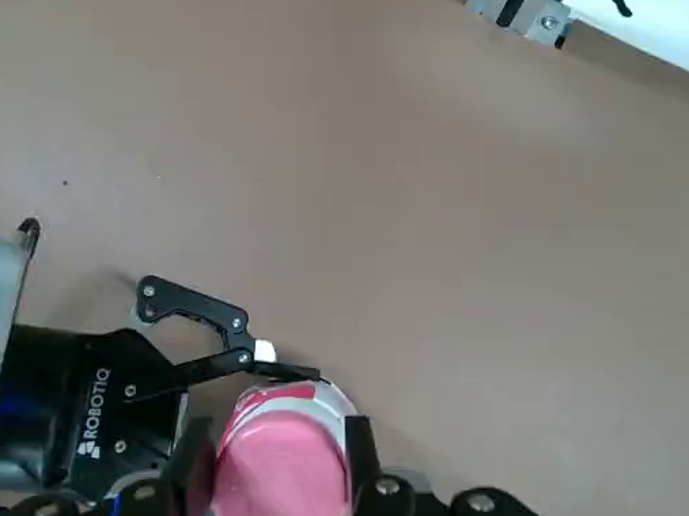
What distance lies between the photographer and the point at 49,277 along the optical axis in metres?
0.358

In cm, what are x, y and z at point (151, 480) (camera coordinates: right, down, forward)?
(-4.0, 4.7, 10.8)

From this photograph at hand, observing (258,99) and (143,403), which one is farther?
(258,99)

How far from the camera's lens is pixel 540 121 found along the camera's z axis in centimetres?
39.7

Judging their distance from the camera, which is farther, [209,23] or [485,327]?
[209,23]

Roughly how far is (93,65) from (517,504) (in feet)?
1.360

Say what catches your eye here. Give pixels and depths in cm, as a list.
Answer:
- pink cap (281,488): 14.8 cm

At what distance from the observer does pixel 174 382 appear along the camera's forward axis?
0.832ft

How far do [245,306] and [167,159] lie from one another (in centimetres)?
12.3

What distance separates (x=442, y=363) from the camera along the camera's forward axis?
362 millimetres

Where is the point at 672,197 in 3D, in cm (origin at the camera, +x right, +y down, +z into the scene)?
(23.6, -4.4, 39.3)

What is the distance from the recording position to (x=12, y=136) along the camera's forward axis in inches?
14.82

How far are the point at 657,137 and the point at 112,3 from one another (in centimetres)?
42.9

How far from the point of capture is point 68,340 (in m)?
0.241

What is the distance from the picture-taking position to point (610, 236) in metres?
0.384

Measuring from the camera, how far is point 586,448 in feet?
1.171

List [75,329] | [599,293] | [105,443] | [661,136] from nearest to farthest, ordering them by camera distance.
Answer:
1. [105,443]
2. [75,329]
3. [599,293]
4. [661,136]

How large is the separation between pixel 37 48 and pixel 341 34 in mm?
237
